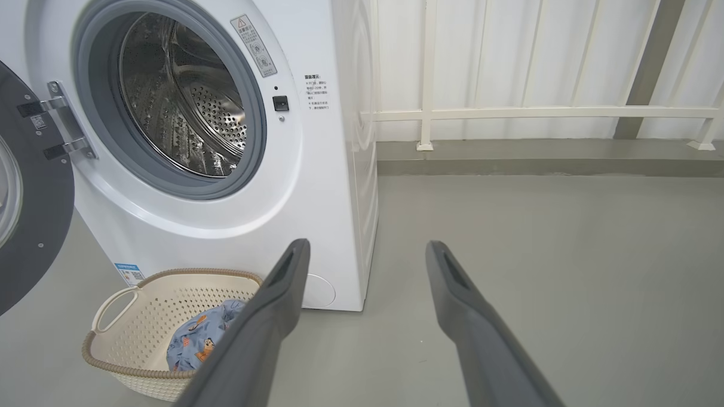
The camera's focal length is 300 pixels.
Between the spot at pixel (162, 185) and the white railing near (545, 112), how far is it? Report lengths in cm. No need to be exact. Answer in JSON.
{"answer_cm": 127}
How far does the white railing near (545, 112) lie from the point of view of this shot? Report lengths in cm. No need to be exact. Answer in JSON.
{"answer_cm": 114}
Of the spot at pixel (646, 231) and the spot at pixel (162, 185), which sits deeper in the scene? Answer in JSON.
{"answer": "spot at pixel (646, 231)"}
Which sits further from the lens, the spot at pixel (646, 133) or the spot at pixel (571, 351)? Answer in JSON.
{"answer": "spot at pixel (646, 133)"}
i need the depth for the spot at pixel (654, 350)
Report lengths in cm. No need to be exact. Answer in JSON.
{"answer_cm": 52}
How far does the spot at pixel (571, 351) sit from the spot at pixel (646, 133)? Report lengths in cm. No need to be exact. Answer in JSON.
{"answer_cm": 122}
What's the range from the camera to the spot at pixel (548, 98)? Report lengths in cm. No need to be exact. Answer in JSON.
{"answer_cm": 116}
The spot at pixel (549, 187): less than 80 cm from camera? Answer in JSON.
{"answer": false}
